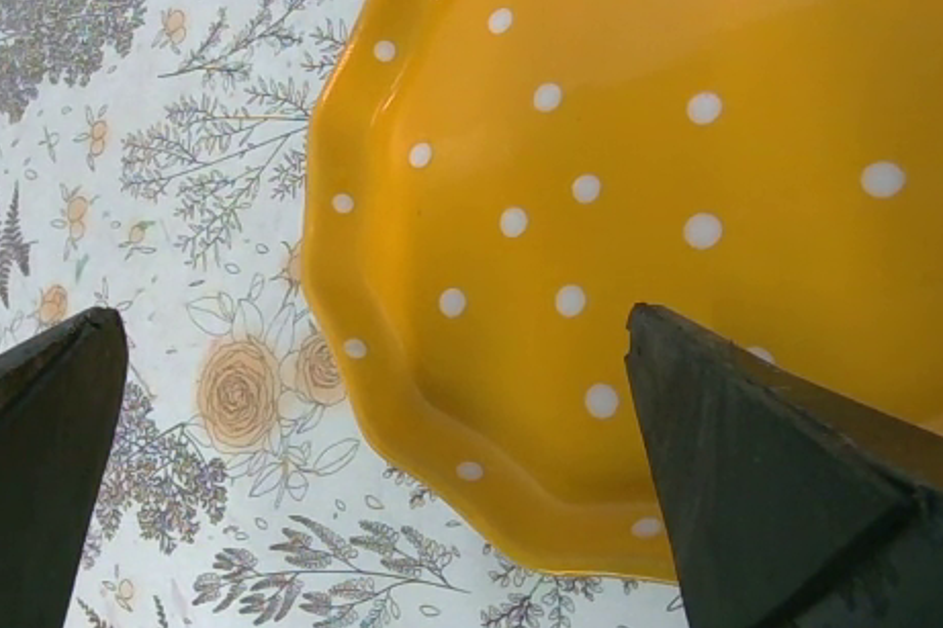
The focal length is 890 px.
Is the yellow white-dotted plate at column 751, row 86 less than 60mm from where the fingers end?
No

